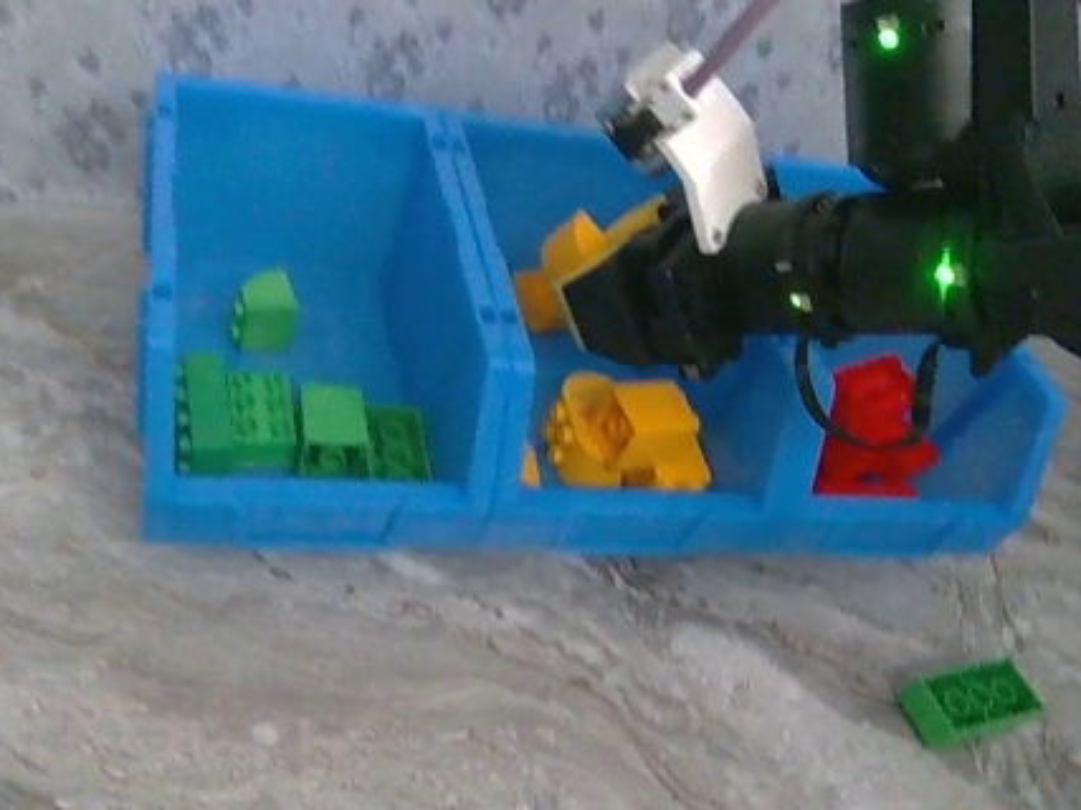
The green brick sits 48.9cm from the camera.
The desk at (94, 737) sits 40.2cm from the camera.
The physical width of the green brick comes out to 3.6cm.
